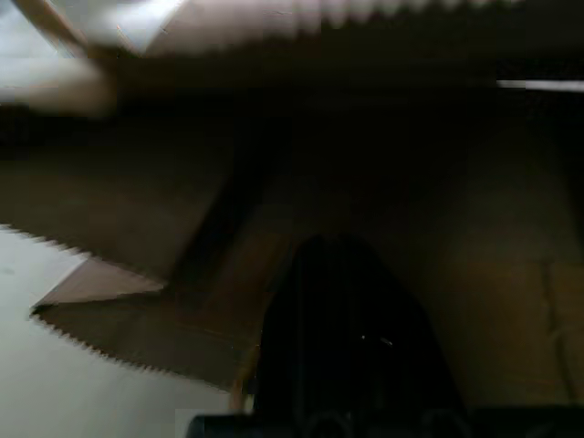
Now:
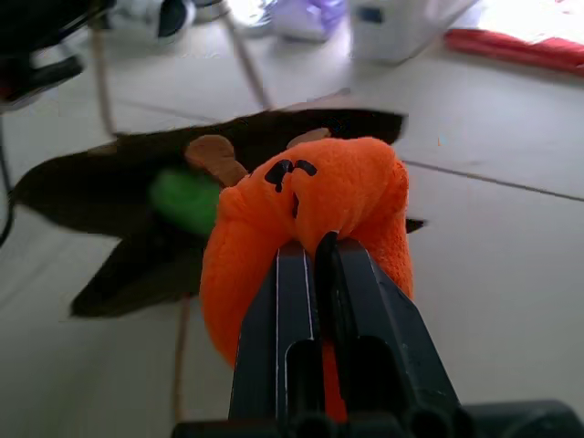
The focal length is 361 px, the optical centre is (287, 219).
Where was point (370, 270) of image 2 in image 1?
on the gripper
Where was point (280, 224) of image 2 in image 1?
moved
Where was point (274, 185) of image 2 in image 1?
moved
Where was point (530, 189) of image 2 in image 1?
out of view
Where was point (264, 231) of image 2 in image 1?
moved
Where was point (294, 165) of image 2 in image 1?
moved
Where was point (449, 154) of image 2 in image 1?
out of view
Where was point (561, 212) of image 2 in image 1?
out of view
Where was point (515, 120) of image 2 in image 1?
out of view
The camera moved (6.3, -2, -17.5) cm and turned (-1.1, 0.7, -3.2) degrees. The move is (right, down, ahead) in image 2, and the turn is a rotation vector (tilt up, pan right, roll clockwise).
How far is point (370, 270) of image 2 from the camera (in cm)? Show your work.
In image 1: it moves with the camera, so can't triangulate
Estimated depth ≈ 7.3 cm
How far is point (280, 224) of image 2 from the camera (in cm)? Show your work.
In image 1: it moved, so can't triangulate
Estimated depth ≈ 10.1 cm
